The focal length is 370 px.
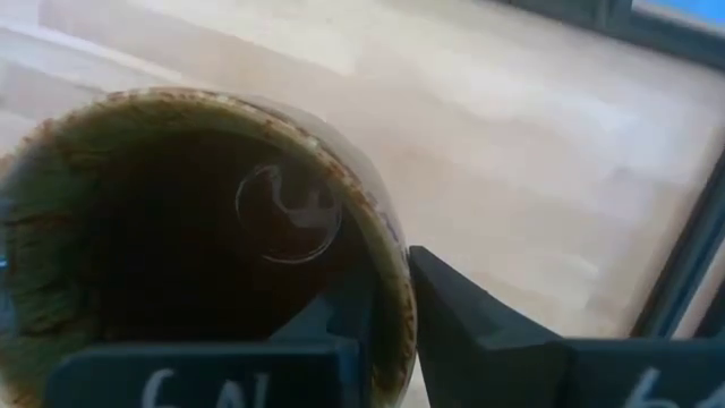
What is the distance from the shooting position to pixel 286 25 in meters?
0.35

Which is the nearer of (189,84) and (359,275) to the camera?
(359,275)

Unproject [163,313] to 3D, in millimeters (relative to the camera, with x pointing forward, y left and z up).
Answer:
(128, 70, -38)

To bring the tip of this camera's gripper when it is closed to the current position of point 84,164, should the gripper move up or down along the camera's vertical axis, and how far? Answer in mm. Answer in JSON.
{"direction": "up", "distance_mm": 28}

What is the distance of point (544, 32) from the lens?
1.085 feet

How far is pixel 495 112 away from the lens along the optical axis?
0.34 metres

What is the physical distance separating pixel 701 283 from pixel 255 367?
446 mm

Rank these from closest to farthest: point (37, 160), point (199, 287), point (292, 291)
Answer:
point (37, 160) → point (199, 287) → point (292, 291)

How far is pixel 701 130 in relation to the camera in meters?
0.33

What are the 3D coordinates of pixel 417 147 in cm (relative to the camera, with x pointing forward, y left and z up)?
(35.5, -5.1, 5.4)

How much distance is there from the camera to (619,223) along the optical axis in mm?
350

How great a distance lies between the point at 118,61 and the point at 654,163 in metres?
0.53

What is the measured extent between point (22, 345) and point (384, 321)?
85 millimetres

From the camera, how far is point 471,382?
0.06 m

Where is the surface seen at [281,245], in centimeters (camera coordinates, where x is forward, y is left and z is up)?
(18.1, 4.0, -2.0)

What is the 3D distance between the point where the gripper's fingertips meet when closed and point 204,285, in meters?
0.09

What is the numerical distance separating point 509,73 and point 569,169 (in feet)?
0.35

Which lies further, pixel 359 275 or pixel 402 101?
pixel 402 101

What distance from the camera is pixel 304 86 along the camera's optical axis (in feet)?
1.17

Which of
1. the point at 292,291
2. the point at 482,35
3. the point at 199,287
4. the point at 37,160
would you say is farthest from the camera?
the point at 482,35

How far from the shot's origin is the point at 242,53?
356mm

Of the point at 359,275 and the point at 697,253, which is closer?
the point at 359,275

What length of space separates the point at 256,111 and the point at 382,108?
0.28 metres

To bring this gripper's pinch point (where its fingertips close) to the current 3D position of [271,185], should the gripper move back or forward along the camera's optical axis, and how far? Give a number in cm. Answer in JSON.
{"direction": "forward", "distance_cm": 6.8}

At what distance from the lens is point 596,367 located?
0.114ft

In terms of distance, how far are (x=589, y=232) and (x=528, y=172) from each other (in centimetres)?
8.4

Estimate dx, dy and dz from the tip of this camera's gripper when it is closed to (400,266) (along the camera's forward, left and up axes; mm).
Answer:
(-26, 2, 4)
